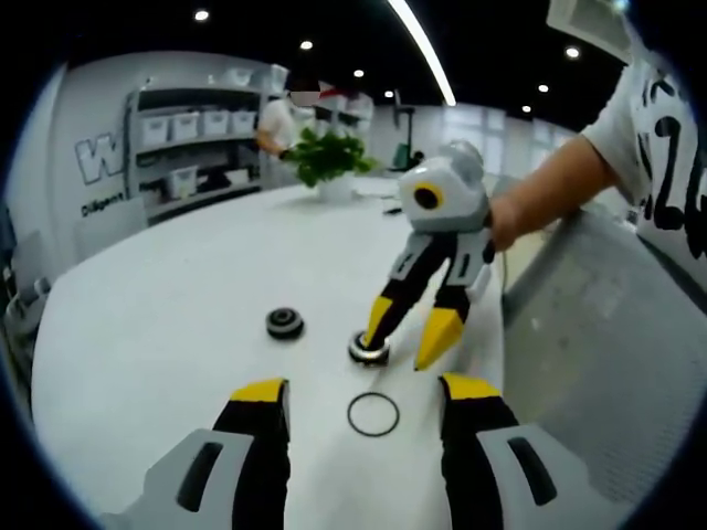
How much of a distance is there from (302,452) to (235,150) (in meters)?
3.12

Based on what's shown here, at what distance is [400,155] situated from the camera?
1.95 meters

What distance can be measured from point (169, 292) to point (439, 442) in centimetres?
43.4

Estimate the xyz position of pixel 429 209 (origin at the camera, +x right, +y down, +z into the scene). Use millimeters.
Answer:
(61, -56, 198)

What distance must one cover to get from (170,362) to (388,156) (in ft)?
18.27

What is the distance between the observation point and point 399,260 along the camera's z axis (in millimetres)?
235

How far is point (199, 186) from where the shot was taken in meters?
1.86

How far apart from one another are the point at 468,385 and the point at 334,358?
16.0cm

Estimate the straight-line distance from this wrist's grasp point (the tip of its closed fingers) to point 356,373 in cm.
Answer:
10.1

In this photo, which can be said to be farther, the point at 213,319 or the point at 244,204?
the point at 244,204

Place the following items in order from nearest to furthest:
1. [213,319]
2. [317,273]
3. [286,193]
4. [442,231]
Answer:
[442,231], [213,319], [317,273], [286,193]

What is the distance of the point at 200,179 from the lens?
186.1 cm

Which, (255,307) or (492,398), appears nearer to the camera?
(492,398)

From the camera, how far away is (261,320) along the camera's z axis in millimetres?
269

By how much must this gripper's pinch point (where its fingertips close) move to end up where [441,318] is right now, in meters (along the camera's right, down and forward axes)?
(0.055, -0.025, 0.045)

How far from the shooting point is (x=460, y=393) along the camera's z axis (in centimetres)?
8.5

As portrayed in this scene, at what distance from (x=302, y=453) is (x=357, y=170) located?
914 millimetres

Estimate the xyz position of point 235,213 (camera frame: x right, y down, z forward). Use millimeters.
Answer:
(-471, -221, 780)

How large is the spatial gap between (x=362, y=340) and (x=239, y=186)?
2.55m

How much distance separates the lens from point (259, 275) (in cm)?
36.9

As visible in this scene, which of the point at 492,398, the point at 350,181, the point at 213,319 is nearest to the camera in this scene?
the point at 492,398

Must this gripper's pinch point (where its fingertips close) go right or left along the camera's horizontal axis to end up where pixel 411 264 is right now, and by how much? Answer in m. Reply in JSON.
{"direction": "right", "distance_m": 0.045}

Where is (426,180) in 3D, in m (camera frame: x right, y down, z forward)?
(0.056, -0.077, 0.181)

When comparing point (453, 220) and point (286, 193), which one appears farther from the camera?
point (286, 193)

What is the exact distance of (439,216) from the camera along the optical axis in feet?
0.65

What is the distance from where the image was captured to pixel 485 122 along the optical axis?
12.725ft

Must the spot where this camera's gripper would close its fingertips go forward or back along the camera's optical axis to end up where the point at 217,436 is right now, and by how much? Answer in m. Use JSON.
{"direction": "back", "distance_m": 0.066}
